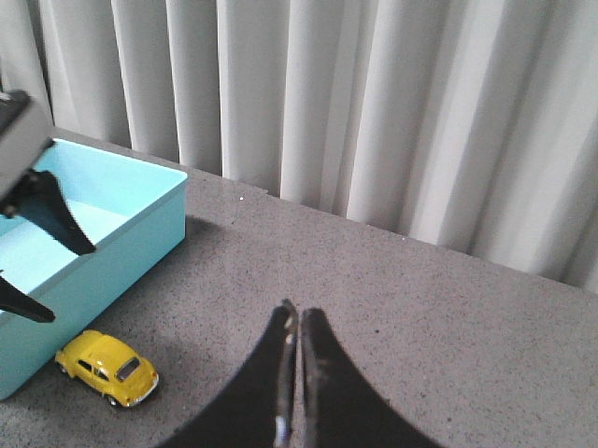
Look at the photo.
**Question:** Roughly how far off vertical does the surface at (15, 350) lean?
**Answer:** around 5°

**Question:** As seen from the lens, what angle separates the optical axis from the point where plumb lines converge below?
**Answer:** around 56°

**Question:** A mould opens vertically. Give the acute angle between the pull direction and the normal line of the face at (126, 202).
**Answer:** around 90°

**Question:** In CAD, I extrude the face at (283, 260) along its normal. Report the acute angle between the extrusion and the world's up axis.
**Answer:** around 0°

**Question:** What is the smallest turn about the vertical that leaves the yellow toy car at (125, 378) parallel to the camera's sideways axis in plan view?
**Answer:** around 27°

